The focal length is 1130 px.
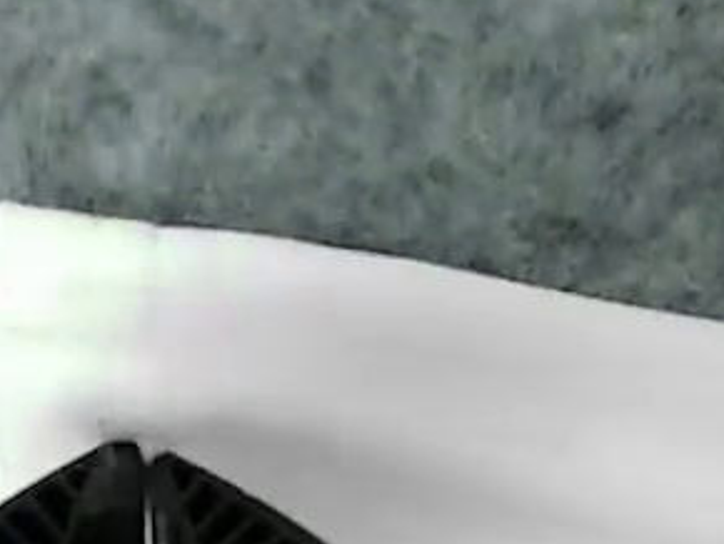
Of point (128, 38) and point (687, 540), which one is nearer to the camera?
point (128, 38)

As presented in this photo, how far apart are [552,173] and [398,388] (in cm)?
3.1

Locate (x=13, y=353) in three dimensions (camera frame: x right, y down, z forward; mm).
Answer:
(-42, 10, 133)

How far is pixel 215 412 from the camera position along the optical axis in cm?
13.6

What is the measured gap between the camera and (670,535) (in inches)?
5.76

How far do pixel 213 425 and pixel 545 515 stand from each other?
0.139 feet

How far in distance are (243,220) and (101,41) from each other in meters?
0.026

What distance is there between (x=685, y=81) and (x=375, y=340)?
0.045 metres

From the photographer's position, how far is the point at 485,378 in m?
0.138

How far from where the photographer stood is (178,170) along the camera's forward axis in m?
0.130

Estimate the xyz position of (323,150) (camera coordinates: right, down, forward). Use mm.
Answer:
(-4, -14, 132)

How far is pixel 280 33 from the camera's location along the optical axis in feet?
0.415

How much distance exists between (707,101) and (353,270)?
0.044m

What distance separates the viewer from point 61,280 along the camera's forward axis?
0.131 meters

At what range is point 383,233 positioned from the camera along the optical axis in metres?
0.136

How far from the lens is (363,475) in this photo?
0.461 feet

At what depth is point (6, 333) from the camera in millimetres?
132

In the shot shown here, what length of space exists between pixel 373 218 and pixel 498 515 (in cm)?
4.0

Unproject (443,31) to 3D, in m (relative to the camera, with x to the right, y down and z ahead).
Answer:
(0.009, -0.027, 0.129)
